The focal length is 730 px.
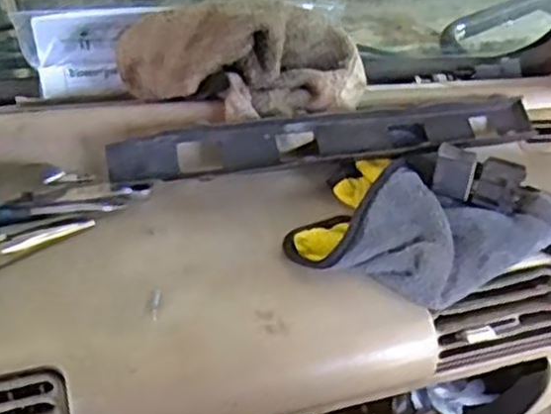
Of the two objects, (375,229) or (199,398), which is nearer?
(199,398)

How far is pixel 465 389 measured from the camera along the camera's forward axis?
600 millimetres

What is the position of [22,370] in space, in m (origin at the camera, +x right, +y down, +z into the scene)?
(-0.136, 0.088, 0.395)

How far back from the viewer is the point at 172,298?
43.3cm

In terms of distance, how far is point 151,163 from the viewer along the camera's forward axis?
18.99 inches

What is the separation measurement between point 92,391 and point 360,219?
0.623ft

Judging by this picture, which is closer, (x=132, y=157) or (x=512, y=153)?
(x=132, y=157)

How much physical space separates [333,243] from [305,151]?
86mm

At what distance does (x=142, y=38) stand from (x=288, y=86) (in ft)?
0.350

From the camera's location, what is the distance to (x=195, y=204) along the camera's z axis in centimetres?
49.0

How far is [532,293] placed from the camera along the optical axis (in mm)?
479

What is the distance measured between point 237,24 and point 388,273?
0.627 ft

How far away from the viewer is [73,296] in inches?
16.80

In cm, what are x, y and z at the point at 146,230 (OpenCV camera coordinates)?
(-8.2, 1.5, 46.9)

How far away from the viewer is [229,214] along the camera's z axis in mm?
486

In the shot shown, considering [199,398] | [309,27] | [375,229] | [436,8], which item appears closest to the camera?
[199,398]

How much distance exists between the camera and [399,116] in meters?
0.523

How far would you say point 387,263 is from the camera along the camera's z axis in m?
0.442

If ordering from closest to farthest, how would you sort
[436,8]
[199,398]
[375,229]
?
[199,398] < [375,229] < [436,8]

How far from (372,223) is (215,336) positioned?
121mm

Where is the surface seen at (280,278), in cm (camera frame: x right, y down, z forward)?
(0.3, 4.4, 44.5)

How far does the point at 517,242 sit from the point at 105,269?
0.856 ft
